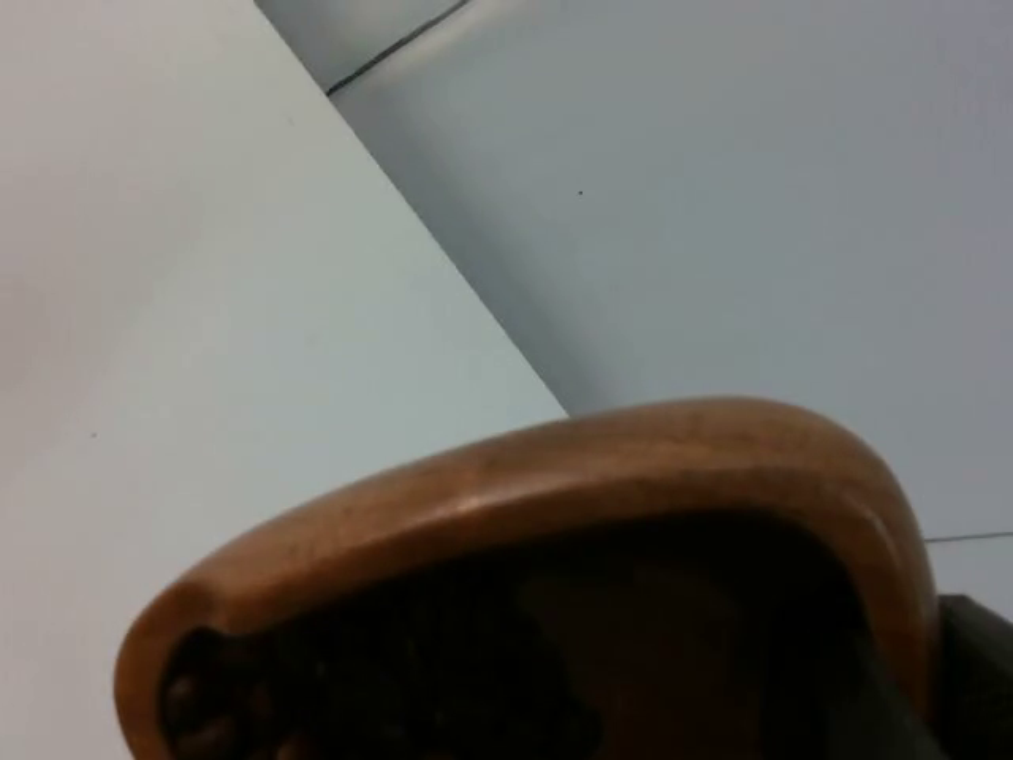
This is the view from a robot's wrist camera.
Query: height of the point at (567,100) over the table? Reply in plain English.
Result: It's 10.5 centimeters up.
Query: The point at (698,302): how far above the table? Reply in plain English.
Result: Its height is 10.5 centimeters.
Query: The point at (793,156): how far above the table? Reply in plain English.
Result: It's 19.2 centimeters up.
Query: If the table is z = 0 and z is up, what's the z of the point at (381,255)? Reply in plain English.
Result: Its height is 0.0 centimeters.
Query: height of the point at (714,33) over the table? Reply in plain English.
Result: It's 18.7 centimeters up.
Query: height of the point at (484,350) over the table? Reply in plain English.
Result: Its height is 0.0 centimeters.
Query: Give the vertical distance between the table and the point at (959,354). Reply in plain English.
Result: It's 21.7 centimeters up.
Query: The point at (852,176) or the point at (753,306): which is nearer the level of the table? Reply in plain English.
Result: The point at (753,306) is lower.
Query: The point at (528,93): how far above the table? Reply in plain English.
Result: Its height is 8.7 centimeters.
